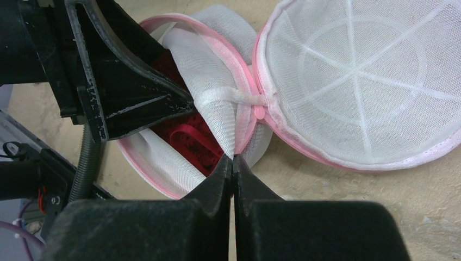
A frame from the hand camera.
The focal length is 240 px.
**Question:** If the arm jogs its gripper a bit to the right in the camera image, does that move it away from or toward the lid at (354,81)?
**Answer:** toward

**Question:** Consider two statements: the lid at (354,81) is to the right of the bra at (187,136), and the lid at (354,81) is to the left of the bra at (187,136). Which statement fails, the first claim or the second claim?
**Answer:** the second claim

